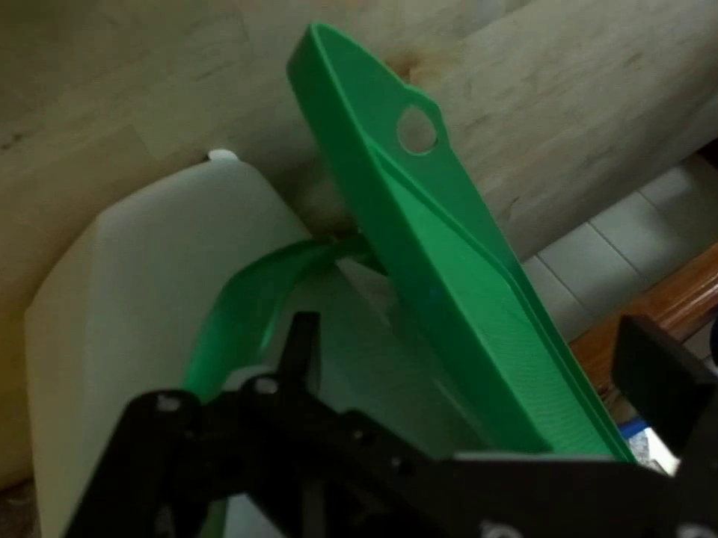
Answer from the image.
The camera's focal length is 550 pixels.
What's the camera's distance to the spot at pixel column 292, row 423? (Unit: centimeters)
~9.9 centimeters
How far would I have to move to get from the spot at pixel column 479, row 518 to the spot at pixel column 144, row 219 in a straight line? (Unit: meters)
~0.190 meters
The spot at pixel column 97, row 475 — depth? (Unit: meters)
~0.089 meters
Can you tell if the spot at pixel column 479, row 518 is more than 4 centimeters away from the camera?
Yes
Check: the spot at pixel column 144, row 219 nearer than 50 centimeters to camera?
Yes
